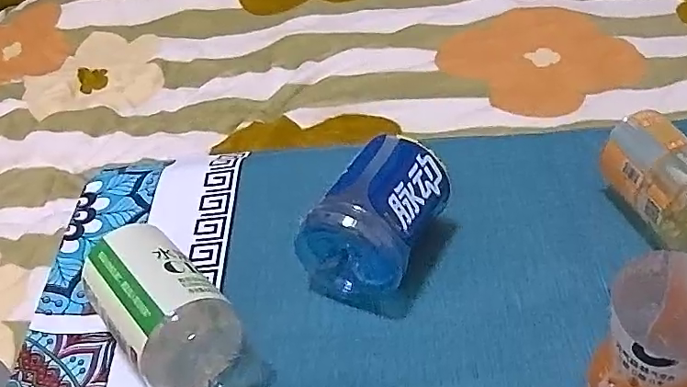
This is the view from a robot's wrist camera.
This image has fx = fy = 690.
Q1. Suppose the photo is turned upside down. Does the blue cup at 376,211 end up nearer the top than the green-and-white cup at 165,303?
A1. no

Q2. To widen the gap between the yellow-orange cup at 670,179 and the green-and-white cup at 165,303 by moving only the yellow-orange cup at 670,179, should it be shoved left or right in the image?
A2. right

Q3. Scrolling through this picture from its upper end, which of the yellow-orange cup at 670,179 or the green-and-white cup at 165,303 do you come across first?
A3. the yellow-orange cup

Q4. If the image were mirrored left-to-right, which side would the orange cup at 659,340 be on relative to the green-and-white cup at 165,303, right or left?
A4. left

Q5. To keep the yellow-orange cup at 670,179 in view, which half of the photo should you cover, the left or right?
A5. left

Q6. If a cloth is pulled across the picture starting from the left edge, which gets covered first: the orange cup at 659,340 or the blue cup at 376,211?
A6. the blue cup

